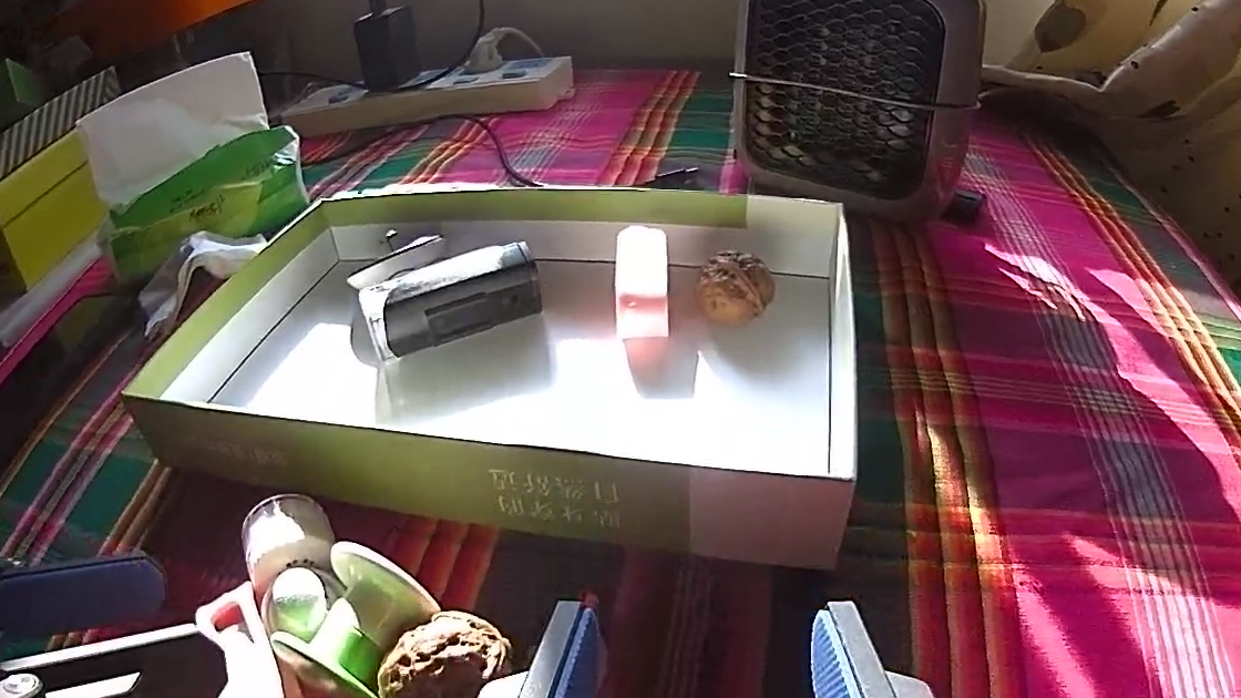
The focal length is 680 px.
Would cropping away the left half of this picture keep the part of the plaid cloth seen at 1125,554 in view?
yes

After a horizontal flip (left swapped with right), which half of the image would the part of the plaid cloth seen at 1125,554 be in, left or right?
left

